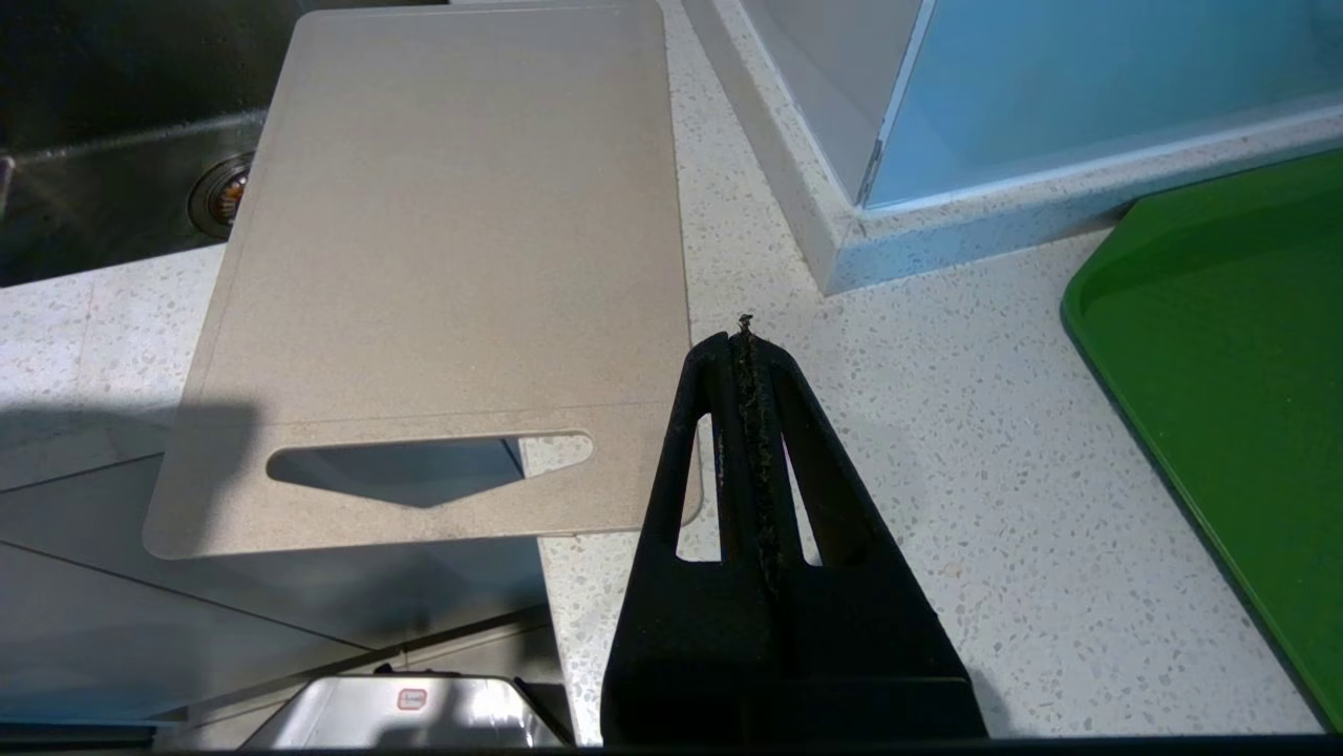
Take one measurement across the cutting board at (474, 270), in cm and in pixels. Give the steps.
Physical size ≈ 24.1 cm
Opposite edges: (216, 287), (682, 258)
Size in the image = √((682 - 216)² + (287 - 258)²) = 467 px
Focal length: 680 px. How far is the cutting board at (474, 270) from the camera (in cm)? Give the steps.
Depth = focal length · physical size / size in the image = 680 · 24.1 / 467 = 35.1 cm
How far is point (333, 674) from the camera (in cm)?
93.9
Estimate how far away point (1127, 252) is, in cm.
33.4
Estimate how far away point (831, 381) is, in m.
0.320
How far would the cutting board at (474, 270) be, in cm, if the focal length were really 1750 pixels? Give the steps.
Depth = focal length · physical size / size in the image = 1750 · 24.1 / 467 = 90.3 cm
